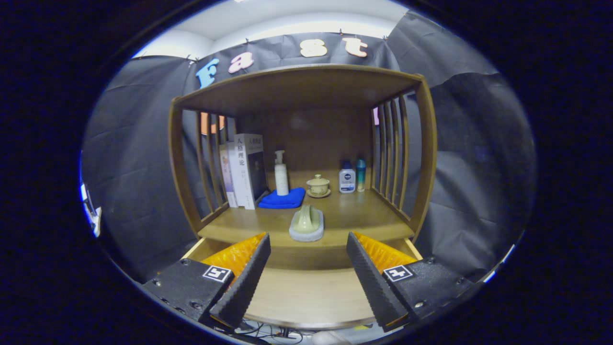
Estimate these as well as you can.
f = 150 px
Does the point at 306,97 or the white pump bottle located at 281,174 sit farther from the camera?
the white pump bottle located at 281,174
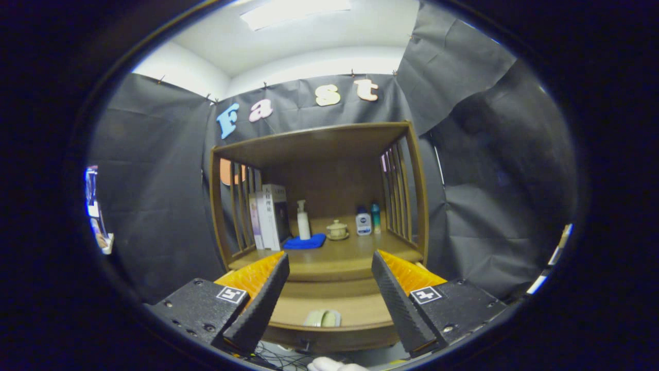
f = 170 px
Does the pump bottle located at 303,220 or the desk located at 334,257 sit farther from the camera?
the pump bottle
